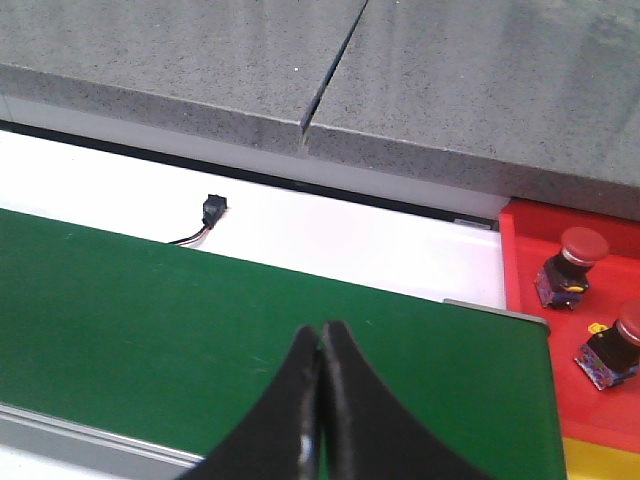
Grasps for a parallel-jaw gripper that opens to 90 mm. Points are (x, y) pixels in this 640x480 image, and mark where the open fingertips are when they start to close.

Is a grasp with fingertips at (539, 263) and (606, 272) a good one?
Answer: Yes

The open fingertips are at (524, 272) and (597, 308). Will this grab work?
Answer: No

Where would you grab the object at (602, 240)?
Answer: [[539, 248], [605, 283]]

